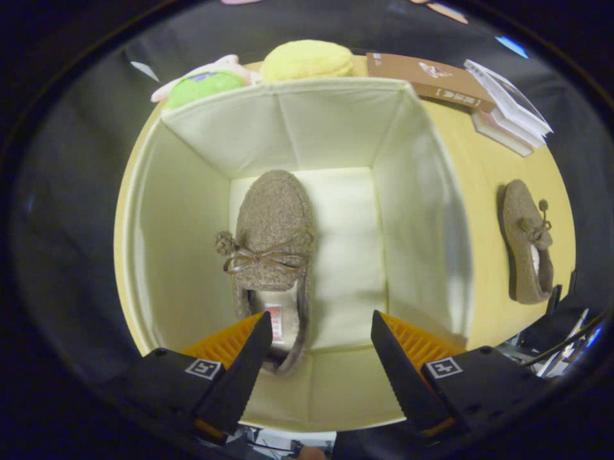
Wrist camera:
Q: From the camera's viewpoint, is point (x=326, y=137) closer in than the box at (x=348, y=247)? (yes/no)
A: yes
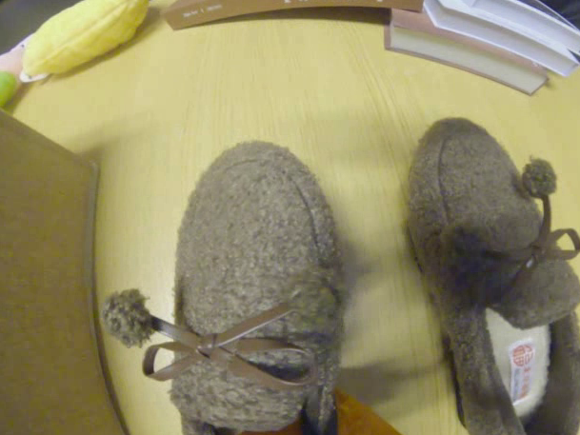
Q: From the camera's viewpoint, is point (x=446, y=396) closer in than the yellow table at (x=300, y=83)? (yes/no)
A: yes
